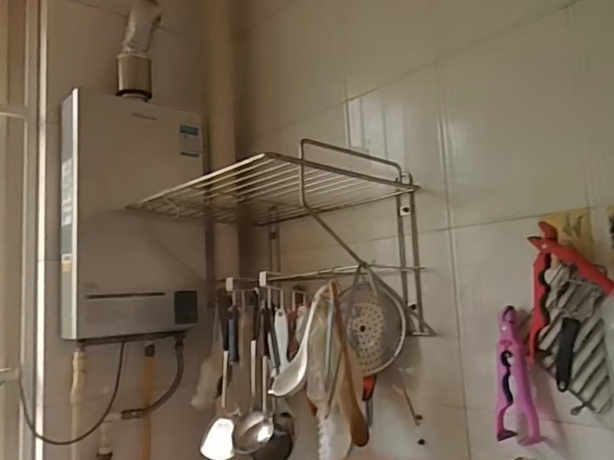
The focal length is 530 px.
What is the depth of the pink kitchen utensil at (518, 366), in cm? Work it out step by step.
Edges: (506, 306), (531, 445)
Physical size ≈ 22.4 cm
Size in pixels = √((531 - 506)² + (445 - 306)²) = 141 px
Depth = focal length × physical size / size in pixels = 530 × 22.4 / 141 = 84.2 cm
